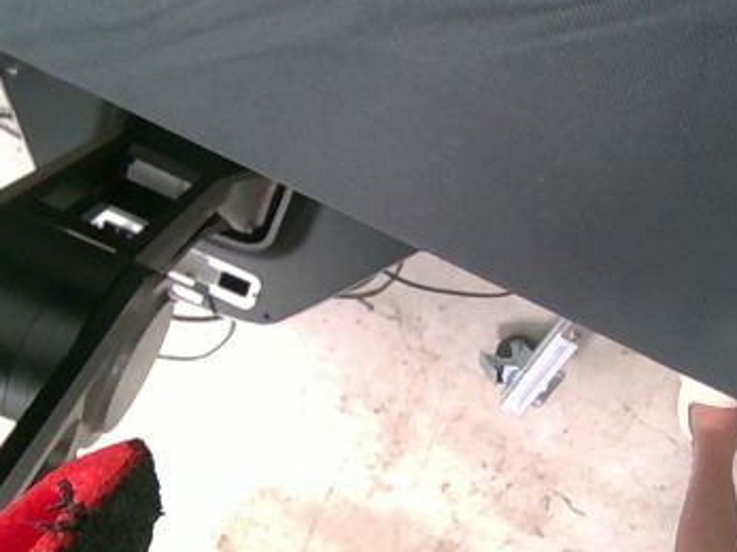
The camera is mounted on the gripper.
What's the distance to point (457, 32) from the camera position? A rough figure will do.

about 20 cm

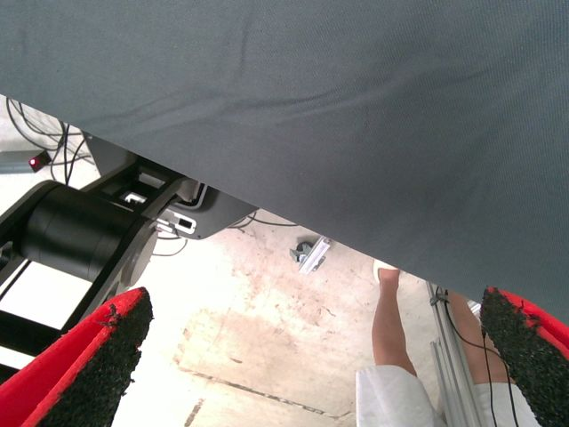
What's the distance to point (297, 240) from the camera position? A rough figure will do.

about 142 cm

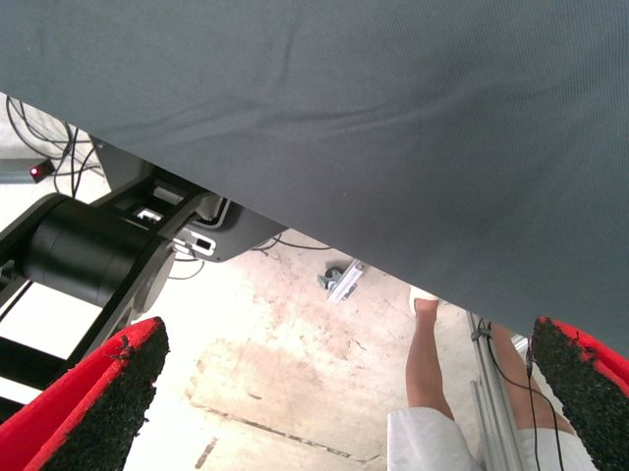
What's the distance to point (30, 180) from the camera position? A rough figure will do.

about 114 cm

